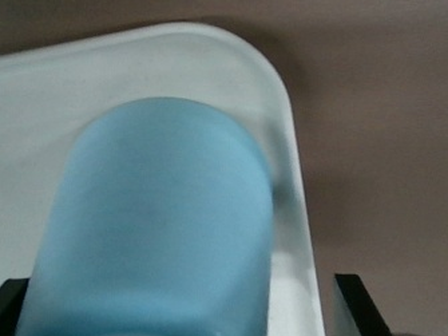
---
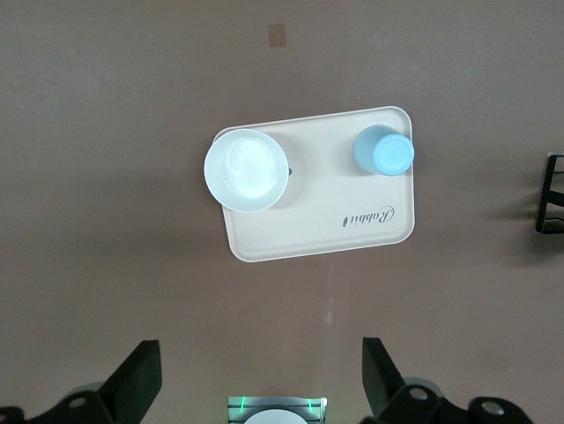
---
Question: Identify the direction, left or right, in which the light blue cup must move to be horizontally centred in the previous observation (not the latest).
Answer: right

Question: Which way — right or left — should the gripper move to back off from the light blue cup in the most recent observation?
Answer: left

